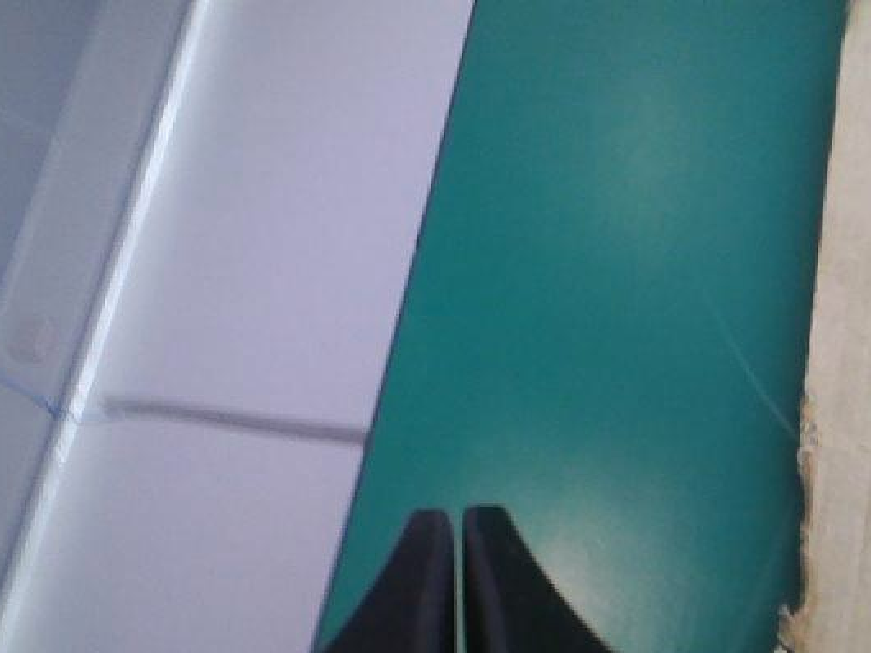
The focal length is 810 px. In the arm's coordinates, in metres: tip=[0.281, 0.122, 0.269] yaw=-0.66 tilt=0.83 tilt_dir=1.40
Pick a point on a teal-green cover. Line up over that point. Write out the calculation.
Teal-green cover: at (594, 377)
Where the gripper would land: (712, 607)
Offset right in the image ≈ -0.035 m
Offset up in the image ≈ 0.089 m
Image right, in the arm's axes = (cos(yaw), sin(yaw)) = (cos(-0.66), sin(-0.66)) = (0.790, -0.613)
Image up, in the arm's axes = (-sin(yaw), cos(yaw)) = (0.613, 0.790)
Move = offset right × image right + offset up × image up = -0.035 × (0.790, -0.613) + 0.089 × (0.613, 0.790) = (0.027, 0.092) m
Goal = tip + move = (0.281, 0.122) + (0.027, 0.092) = (0.308, 0.214) m
Distance to move = √(0.027² + 0.092²) = 0.096 m
Lined up before the move (within 0.02 m)? 0.096 ≥ 0.02, so no
